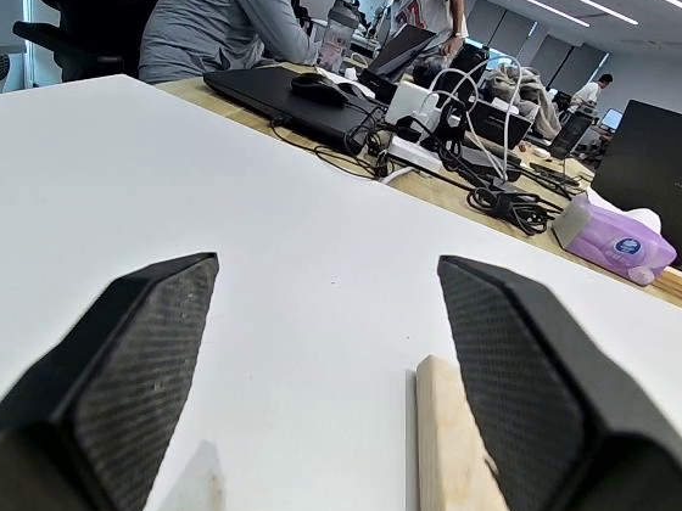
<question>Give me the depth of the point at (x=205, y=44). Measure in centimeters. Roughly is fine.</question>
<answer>97 centimeters</answer>
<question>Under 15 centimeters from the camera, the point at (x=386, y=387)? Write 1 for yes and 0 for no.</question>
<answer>0</answer>
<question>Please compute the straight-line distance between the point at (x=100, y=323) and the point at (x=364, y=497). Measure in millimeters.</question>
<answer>139 millimeters</answer>
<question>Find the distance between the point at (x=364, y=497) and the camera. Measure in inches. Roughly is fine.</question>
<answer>6 inches</answer>
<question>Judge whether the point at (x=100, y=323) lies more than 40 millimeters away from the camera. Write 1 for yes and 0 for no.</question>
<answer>1</answer>
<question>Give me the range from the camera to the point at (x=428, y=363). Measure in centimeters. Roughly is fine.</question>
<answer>21 centimeters</answer>
